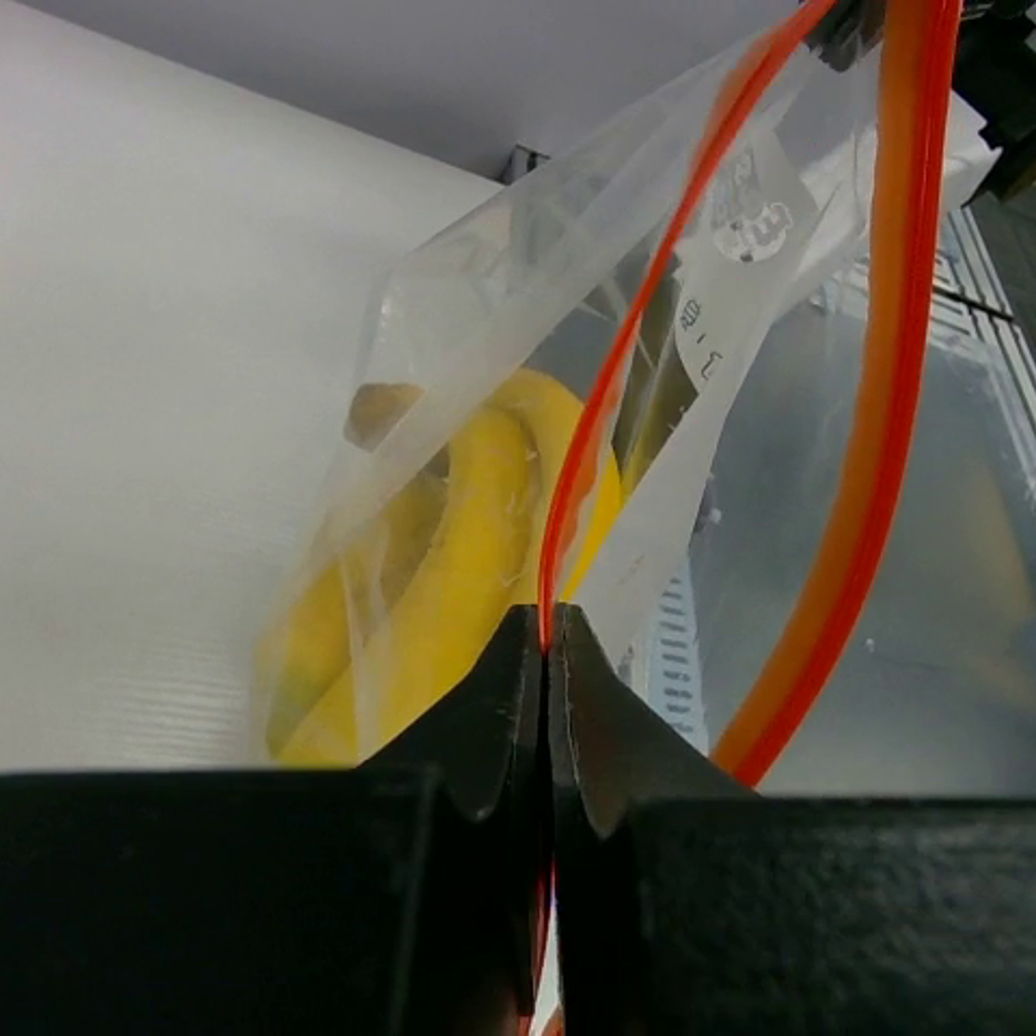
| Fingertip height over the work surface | 27.3 cm |
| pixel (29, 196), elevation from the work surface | 0.0 cm |
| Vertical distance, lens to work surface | 39.8 cm |
